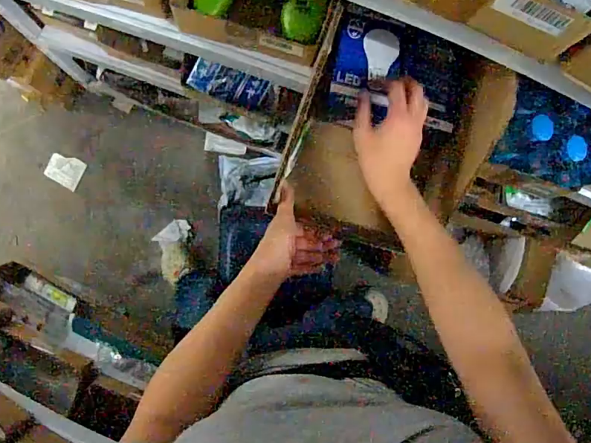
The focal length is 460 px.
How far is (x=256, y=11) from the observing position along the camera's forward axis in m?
0.573

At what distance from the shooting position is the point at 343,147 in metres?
0.535

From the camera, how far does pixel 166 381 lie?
1.243ft

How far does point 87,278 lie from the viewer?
1302 millimetres

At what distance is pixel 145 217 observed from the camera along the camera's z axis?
135.6 cm

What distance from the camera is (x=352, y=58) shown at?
1.747 feet

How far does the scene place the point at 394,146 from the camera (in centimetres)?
44.3
